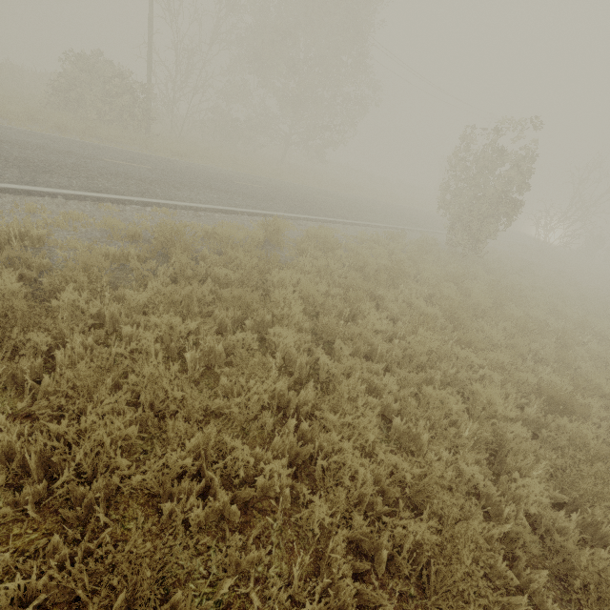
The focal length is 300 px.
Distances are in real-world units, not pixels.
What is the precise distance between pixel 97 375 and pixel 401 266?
8.30 m

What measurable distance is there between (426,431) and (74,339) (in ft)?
14.3

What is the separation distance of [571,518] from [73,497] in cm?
525

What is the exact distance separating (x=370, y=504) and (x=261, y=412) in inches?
60.7

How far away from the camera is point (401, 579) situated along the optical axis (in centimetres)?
266

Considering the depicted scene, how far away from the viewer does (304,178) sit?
24.2 meters

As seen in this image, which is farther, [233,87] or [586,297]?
[233,87]

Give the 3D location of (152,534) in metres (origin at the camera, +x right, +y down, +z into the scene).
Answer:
(-1.22, 1.82, 2.43)

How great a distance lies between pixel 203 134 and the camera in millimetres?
25531

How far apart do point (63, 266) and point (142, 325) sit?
2223 mm

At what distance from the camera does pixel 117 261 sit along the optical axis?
5.46 meters

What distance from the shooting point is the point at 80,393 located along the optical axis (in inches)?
110

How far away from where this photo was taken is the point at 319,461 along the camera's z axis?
2994mm

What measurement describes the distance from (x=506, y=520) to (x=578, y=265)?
33.2m

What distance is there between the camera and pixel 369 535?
274cm

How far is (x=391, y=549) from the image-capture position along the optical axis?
2652 millimetres

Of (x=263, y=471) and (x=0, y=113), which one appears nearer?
(x=263, y=471)

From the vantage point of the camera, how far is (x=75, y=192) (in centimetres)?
730

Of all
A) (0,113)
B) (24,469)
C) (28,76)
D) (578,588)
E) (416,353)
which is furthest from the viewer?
(28,76)

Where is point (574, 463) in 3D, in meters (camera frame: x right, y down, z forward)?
(3.74, 2.21, 4.24)

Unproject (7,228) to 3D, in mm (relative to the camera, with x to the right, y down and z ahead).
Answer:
(-4475, -1153, 4582)

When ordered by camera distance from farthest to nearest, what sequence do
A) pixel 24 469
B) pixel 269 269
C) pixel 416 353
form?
pixel 269 269 → pixel 416 353 → pixel 24 469

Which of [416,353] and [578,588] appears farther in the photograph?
[416,353]
